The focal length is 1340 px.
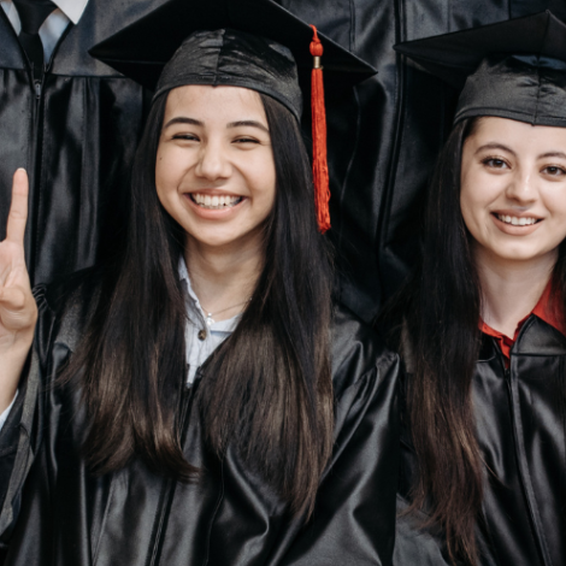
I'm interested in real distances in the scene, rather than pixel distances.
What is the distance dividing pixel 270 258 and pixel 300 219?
76 millimetres

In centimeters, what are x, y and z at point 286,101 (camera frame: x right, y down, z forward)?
(0, -28, 205)

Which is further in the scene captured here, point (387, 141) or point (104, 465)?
point (387, 141)

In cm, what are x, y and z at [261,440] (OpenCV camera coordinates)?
(-3, 23, 199)

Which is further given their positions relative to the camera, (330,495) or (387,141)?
(387,141)

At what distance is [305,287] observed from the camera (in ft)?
6.71

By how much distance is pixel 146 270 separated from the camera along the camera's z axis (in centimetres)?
206

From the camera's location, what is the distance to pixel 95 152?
2344 mm

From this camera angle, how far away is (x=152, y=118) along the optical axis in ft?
6.83

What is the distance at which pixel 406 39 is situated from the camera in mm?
2410

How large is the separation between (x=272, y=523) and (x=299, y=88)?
669mm

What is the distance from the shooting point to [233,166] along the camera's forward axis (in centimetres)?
201

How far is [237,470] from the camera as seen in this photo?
1.99 metres

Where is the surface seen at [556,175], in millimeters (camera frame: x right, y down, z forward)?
(432, -170, 2088)

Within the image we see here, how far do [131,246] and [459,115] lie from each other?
564 millimetres

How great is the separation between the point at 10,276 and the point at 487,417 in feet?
2.50

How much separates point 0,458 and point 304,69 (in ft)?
2.50

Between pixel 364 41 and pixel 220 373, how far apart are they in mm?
732

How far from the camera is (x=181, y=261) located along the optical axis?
214 cm

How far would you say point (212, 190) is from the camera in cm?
201

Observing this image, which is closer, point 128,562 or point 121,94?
point 128,562
